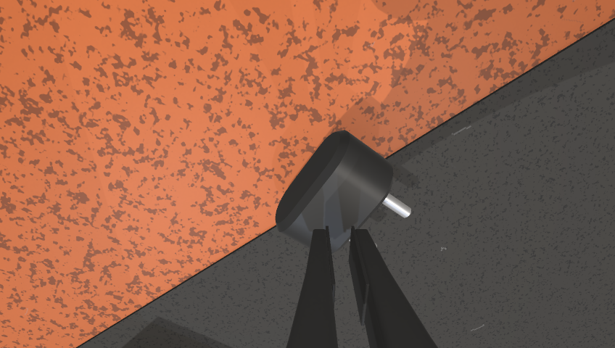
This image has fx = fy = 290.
(1) Is the plug located at x=337, y=191 nearer to the camera than point x=273, y=152, or the other way round?
Solution: The plug located at x=337, y=191.
(2) What depth does the camera see point x=155, y=233 at in centimeters? A rough figure will do. Say it as you would aloud.
Solution: Twelve centimetres.
(3) Along the viewing direction, how far away is point x=334, y=238 in centimeters? A rough figure will do. Say it as you would aloud.
Solution: Nine centimetres.
(4) What distance separates the plug located at x=337, y=191 from point x=155, y=233 in centimeters? A rough figure will do. Say it as you would aloud.
Solution: Eight centimetres.
(5) dist point x=528, y=51 to point x=212, y=65 in centimeters? A rough figure will do. Say it as you would aloud.
Solution: Eleven centimetres.
